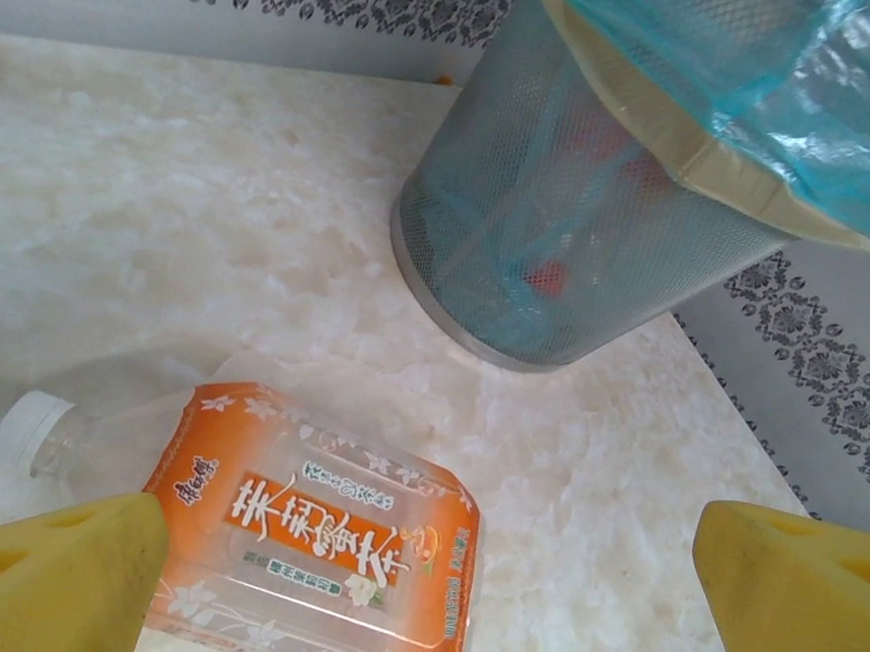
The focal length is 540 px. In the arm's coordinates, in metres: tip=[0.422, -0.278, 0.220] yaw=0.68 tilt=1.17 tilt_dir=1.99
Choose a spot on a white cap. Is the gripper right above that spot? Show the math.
White cap: at (25, 427)
Going straight down, the gripper lands at: (233, 621)
Offset right in the image ≈ -0.087 m
Offset up in the image ≈ 0.060 m
Image right, in the arm's axes = (cos(yaw), sin(yaw)) = (cos(0.68), sin(0.68)) = (0.778, 0.629)
Image up, in the arm's axes = (-sin(yaw), cos(yaw)) = (-0.629, 0.778)
Move = offset right * image right + offset up * image up = -0.087 * (0.778, 0.629) + 0.060 * (-0.629, 0.778) = (-0.105, -0.008) m
Target = tip + move = (0.422, -0.278) + (-0.105, -0.008) = (0.317, -0.286) m
Length of the move = sqrt((-0.105)^2 + (-0.008)^2) = 0.105 m
Lined up (within 0.02 m)? 0.105 >= 0.02, so no
